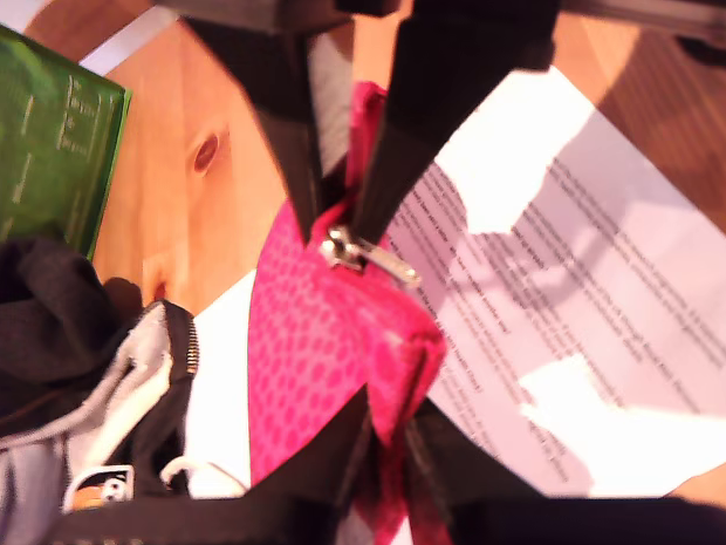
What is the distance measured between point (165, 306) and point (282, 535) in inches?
12.62

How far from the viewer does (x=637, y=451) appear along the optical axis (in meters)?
0.206

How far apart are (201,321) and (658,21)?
0.306 metres

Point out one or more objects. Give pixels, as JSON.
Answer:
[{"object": "bag", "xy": [317, 355]}]

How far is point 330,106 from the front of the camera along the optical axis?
0.130 meters

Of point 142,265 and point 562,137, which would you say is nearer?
point 562,137

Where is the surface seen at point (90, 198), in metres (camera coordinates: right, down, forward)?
(-0.222, -0.060, 0.439)

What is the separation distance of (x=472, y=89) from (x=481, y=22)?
1.2cm

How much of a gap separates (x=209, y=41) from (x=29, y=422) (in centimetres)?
32.5

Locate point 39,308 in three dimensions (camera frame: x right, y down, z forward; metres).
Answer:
(-0.208, 0.023, 0.345)

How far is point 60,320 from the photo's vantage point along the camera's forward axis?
334 millimetres

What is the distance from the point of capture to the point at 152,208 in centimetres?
41.4

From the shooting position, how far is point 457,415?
24.6 cm

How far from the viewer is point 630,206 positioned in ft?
0.761

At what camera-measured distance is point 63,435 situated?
35.6cm

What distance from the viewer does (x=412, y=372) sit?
9.8 centimetres

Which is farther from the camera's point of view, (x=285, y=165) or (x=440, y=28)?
(x=285, y=165)

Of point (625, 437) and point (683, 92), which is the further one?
point (683, 92)
